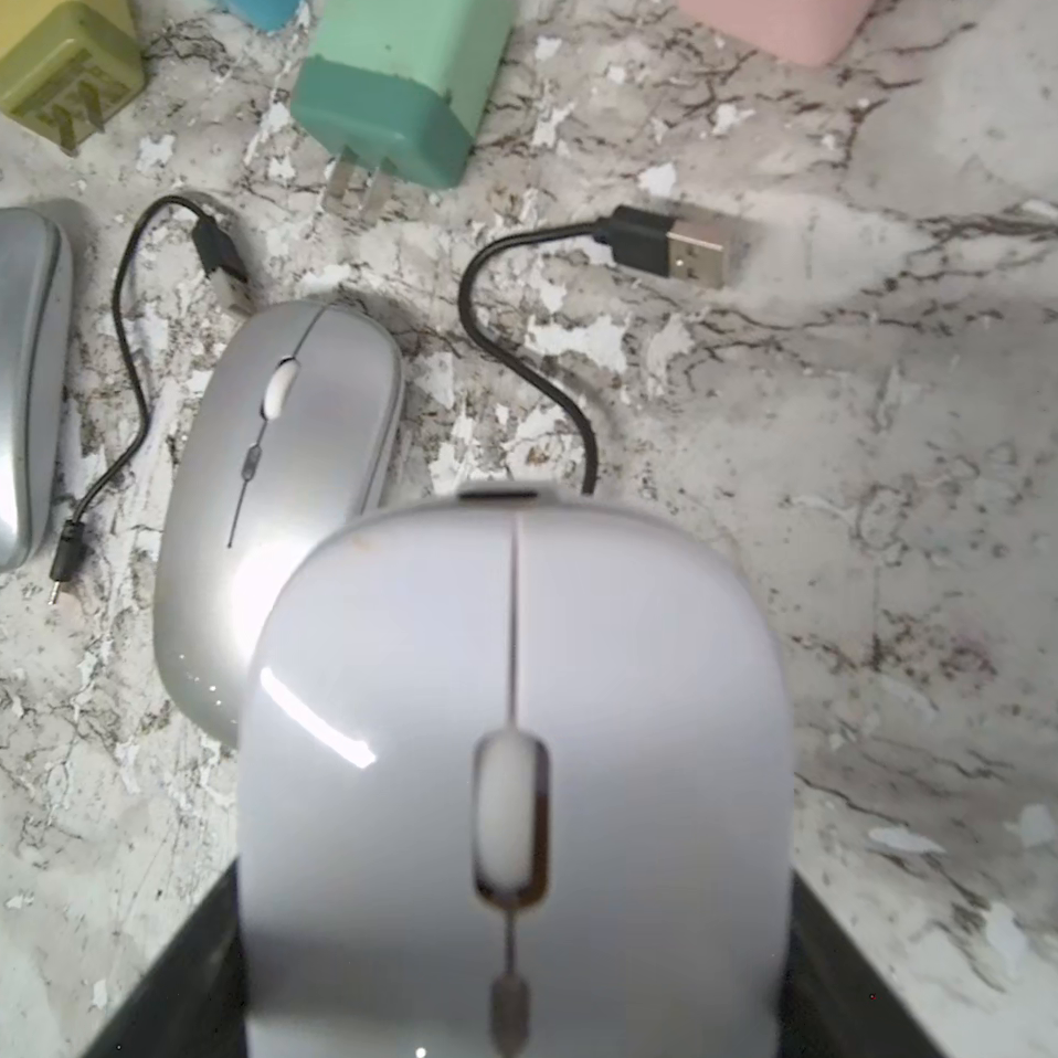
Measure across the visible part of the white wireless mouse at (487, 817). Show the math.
Physical size ≈ 5.1 cm
Opposite edges: (240, 817), (790, 817)
Apparent size = 790 − 240 = 550 px
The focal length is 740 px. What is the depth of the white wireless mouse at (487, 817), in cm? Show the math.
Depth = focal length × physical size ÷ apparent size = 740 × 5.1 ÷ 550 = 6.9 cm
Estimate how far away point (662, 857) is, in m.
0.07
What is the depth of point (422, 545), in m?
0.07
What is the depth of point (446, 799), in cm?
6.8
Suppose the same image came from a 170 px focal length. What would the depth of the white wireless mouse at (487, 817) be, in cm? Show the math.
Depth = focal length × physical size ÷ apparent size = 170 × 5.1 ÷ 550 = 1.6 cm
